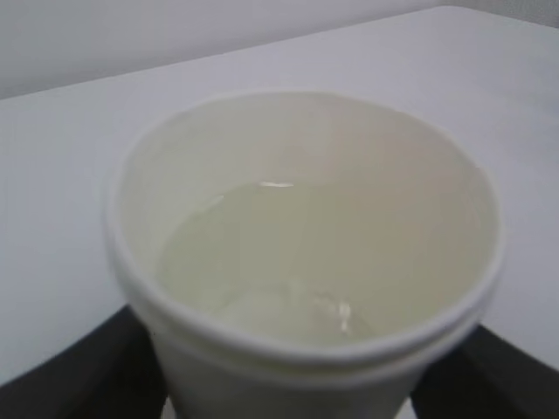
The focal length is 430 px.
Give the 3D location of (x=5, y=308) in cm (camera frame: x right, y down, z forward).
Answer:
(-9.0, 3.7, 14.3)

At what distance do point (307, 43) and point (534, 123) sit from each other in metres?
0.225

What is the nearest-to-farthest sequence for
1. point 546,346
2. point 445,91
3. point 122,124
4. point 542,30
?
point 546,346 → point 122,124 → point 445,91 → point 542,30

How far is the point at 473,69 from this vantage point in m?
0.406

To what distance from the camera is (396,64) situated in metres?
0.403

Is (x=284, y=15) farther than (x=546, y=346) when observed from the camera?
Yes

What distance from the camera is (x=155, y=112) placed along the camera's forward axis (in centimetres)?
27.7

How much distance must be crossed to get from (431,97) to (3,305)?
0.306 metres

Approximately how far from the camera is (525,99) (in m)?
0.348

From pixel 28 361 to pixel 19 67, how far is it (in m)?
0.231

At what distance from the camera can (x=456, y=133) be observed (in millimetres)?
284

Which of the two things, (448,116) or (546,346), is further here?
(448,116)

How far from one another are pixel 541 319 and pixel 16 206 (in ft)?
0.703

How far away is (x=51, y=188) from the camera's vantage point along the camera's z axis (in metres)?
0.201

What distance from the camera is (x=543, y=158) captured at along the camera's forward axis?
0.265 meters

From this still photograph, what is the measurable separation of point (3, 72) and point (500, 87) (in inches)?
14.84

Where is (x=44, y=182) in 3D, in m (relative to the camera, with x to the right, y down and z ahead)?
(-0.111, -0.006, 0.205)

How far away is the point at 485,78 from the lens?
0.387m

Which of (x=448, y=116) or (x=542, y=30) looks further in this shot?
(x=542, y=30)

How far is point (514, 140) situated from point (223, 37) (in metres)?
0.260

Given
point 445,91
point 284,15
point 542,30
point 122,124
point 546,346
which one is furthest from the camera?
point 542,30

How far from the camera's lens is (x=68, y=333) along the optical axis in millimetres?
138

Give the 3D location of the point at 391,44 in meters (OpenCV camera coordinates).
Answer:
(0.118, -0.159, 0.456)
